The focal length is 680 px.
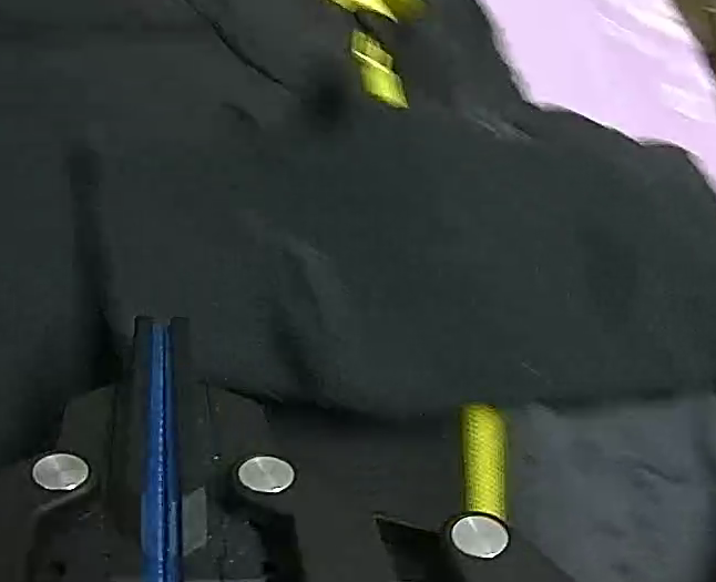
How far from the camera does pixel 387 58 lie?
0.256 metres

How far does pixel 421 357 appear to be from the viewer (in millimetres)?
191

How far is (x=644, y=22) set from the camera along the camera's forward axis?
0.531 m

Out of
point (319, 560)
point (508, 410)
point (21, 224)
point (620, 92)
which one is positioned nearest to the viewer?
point (319, 560)

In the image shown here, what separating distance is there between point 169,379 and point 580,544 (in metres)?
0.156

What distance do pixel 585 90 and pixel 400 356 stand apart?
0.277m

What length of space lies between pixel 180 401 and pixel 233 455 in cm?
1.3

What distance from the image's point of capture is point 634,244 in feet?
0.879

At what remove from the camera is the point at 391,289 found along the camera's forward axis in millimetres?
194

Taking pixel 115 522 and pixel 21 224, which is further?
pixel 21 224

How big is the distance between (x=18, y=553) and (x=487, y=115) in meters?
0.249

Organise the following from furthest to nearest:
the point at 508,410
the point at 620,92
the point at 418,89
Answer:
the point at 620,92
the point at 418,89
the point at 508,410

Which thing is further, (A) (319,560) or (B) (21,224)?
(B) (21,224)

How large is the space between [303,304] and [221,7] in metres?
0.110

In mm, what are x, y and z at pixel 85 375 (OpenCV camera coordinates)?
(-59, 20, 142)

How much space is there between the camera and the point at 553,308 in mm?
229

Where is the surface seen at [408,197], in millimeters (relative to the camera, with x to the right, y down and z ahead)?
(16, -28, 211)

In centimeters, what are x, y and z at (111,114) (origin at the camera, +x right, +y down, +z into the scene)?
(-6.6, -4.8, 17.2)

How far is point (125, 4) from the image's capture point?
18.9 cm

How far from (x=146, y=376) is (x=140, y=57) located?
0.405 feet

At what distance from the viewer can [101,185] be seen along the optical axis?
162 millimetres

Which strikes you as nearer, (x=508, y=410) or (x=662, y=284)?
(x=508, y=410)

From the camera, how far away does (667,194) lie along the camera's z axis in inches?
11.84
